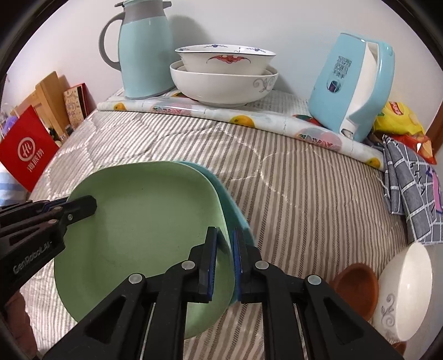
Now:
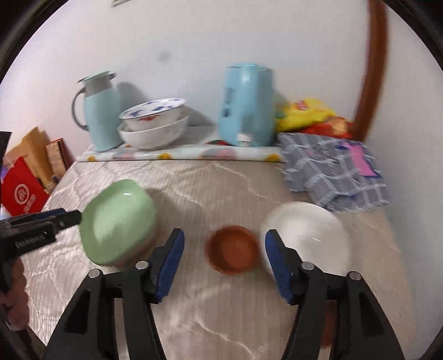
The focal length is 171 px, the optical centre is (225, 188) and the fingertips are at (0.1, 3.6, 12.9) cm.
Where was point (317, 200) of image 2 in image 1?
[421, 235]
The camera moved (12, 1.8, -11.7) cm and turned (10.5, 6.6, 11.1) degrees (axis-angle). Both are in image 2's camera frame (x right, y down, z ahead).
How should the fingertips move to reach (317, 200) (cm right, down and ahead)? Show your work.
In image 1: (421, 235)
Lens distortion: too large to triangulate
Estimated depth ≈ 25.6 cm
Right of the camera ≈ 15.5 cm
Down from the camera ≈ 1.9 cm
From the fingertips = (right, down, depth) - fingertips = (15.5, 1.9, 25.6) - (0.1, 3.6, 12.9) = (15.4, -1.7, 12.7) cm
Would closing now pinch that exact spot? no
